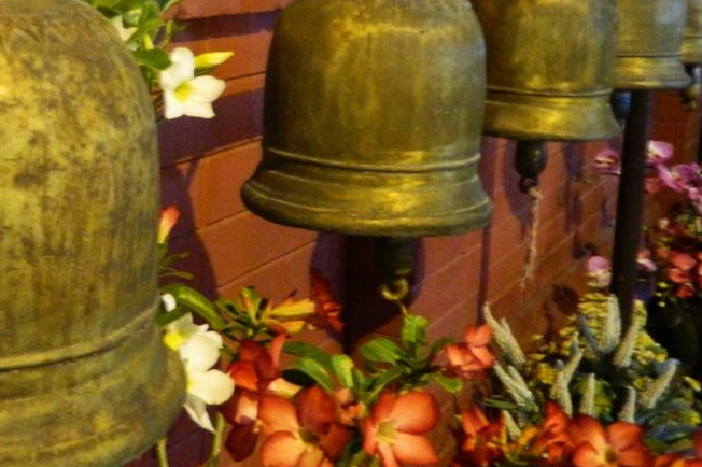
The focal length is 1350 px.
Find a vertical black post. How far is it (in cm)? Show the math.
Pixel: (630, 202)
Opposite edges: (622, 326), (641, 89)
Span in the image = √((641 − 622)² + (326 − 89)²) = 238 px
Real span ≈ 35.7 cm
Distance = focal length × real span / span in the image = 1350 × 35.7 / 238 = 202.5 cm
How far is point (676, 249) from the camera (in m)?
2.737
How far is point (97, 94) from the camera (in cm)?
64.5
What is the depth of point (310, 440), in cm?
103.5
